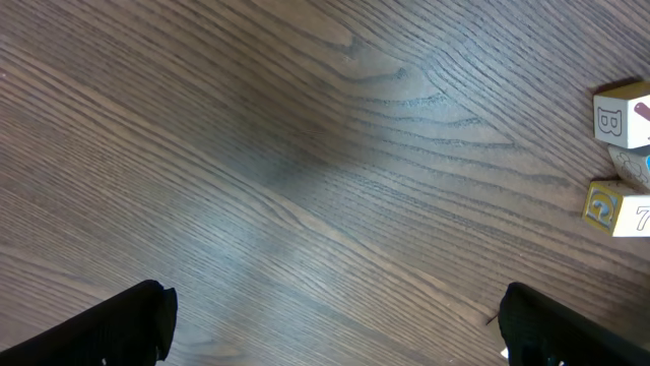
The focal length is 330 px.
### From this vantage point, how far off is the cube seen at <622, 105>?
19.2 cm

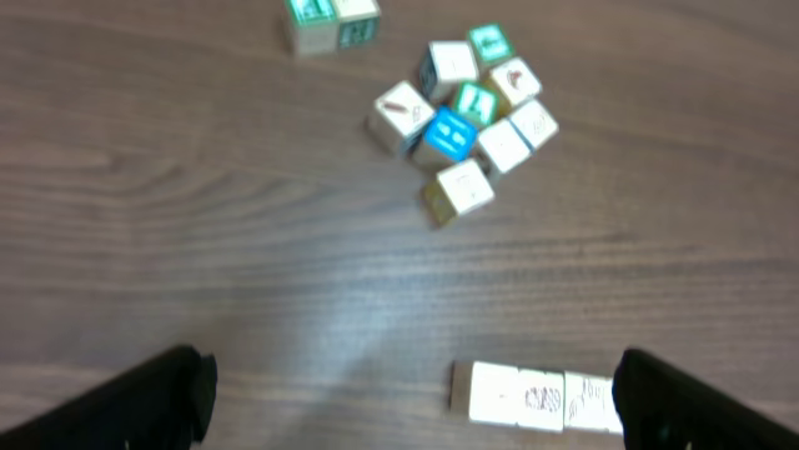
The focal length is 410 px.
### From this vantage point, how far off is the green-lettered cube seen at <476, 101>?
28.3 cm

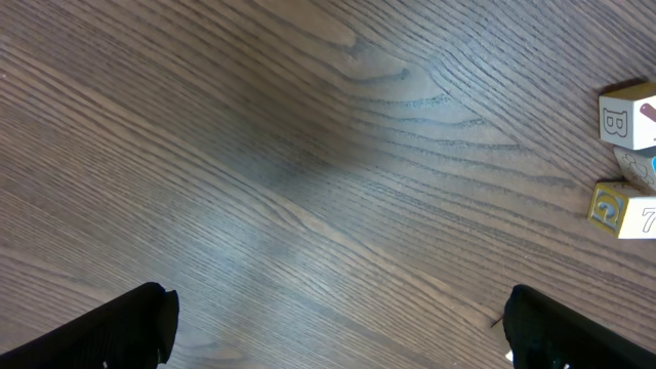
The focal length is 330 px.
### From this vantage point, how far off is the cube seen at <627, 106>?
19.2 cm

